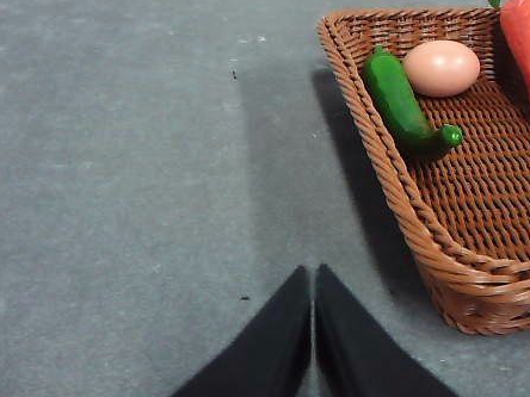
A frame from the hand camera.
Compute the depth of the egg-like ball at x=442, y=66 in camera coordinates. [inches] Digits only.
16.2
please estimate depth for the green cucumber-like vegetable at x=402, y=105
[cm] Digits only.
36.1
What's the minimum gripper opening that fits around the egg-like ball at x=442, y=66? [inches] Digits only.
2.3
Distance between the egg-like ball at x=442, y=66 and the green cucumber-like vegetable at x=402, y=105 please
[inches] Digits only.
2.8
